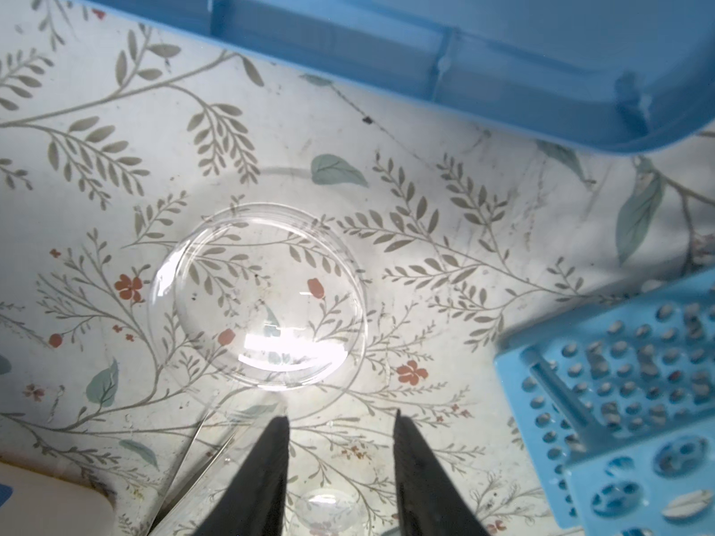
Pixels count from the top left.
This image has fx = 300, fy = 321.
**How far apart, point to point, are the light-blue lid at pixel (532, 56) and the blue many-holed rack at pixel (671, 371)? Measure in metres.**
I'd say 0.144 m.

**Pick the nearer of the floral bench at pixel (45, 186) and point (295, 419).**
The nearer one is the floral bench at pixel (45, 186).

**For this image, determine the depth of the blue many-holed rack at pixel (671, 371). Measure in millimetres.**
The blue many-holed rack at pixel (671, 371) sits about 144 mm away.

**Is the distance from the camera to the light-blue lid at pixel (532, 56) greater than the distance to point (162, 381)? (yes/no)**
No

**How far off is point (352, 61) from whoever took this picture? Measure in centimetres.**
Roughly 10.0 cm.

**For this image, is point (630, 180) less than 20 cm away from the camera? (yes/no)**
Yes

